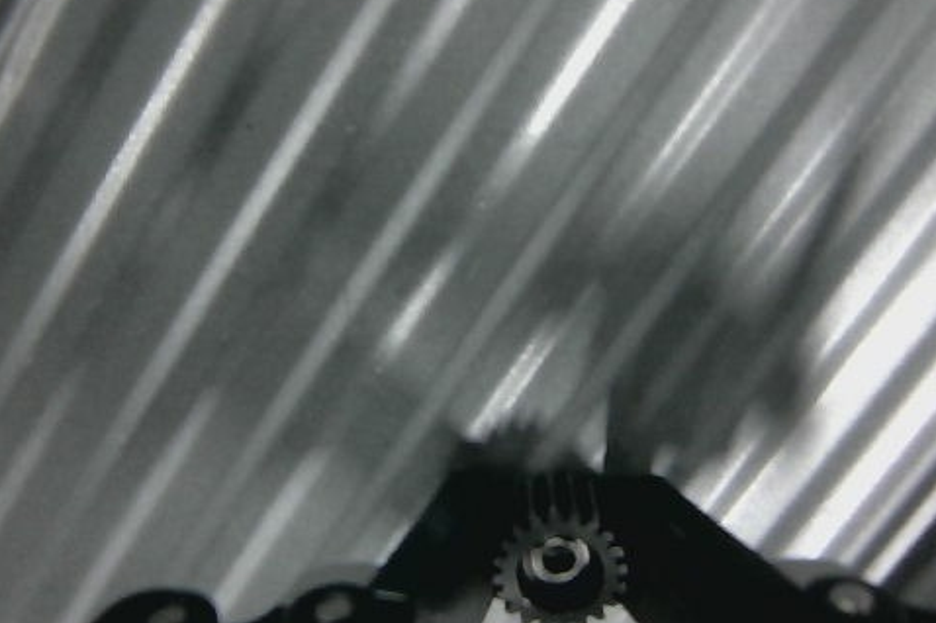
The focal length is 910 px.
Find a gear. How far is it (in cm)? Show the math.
Position in the image: (562, 563)
Endpoints: (524, 622), (598, 521)
Apparent size = √((598 − 524)² + (622 − 521)²) = 125 px
True size ≈ 1.9 cm
Depth = focal length × true size ÷ apparent size = 910 × 1.9 ÷ 125 = 13.8 cm
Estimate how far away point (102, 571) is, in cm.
15.4
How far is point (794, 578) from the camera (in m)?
0.109
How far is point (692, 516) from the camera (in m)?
0.132
